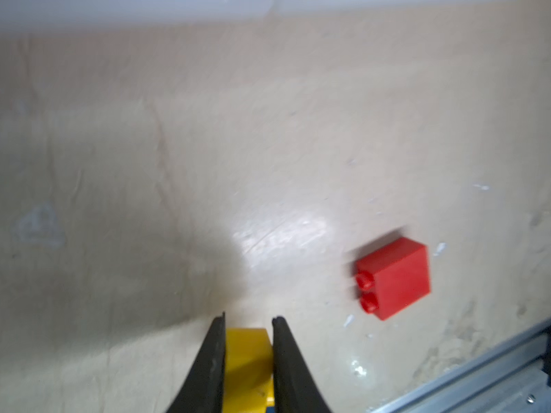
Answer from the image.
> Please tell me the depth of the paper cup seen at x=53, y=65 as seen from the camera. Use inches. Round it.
no paper cup visible
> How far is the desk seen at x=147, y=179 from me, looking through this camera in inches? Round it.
4 inches
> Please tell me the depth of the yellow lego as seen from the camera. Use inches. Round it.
3 inches
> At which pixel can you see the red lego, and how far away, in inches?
x=393, y=276, 6 inches
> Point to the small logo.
not in frame
